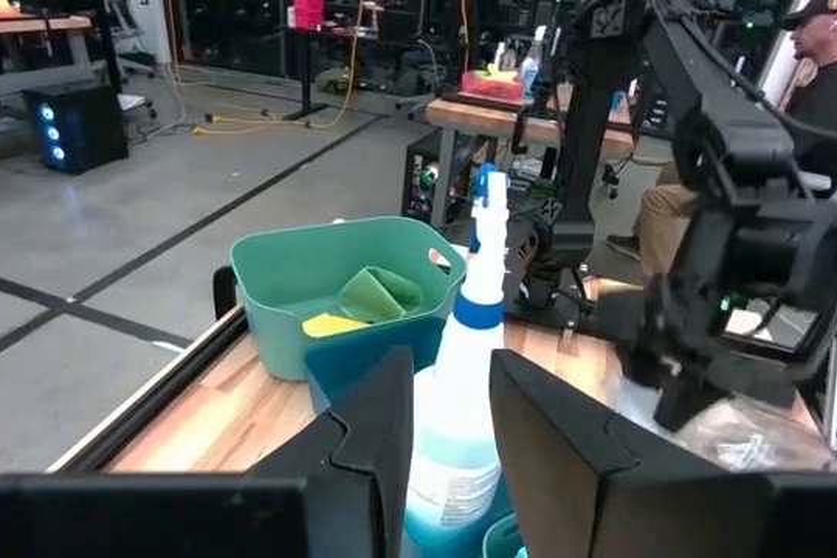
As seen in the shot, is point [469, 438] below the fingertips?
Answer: Yes
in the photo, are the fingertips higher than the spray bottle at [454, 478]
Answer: Yes
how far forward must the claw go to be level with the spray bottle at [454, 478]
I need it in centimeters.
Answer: 19.6 cm
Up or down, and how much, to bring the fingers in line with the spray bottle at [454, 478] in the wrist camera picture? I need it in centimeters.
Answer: Down: 20.0 cm
